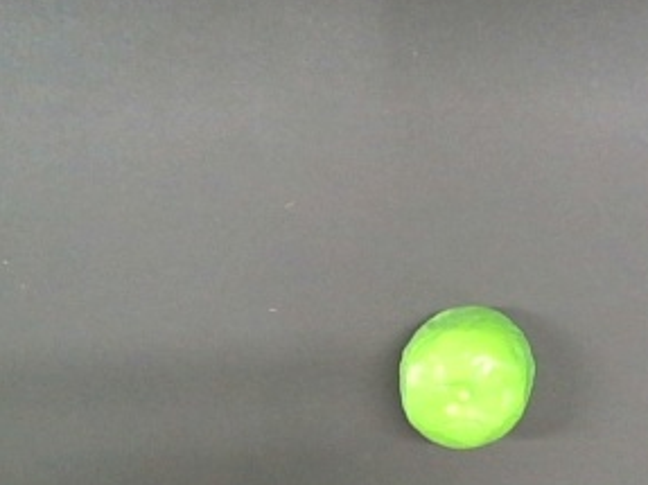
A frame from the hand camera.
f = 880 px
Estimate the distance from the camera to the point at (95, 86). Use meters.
About 0.545 meters.

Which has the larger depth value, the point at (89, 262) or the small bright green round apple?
The point at (89, 262).

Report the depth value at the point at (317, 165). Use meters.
About 0.525 meters.

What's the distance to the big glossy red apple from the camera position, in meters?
Big glossy red apple not found.

